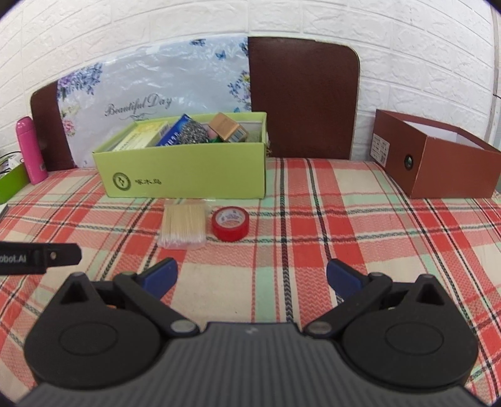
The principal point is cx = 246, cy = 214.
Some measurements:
<question>Where would the red tape roll be in the camera's coordinate system (x right, y down, z forward)? Give x, y, z in mm.</question>
<answer>(-25, 23, 283)</answer>
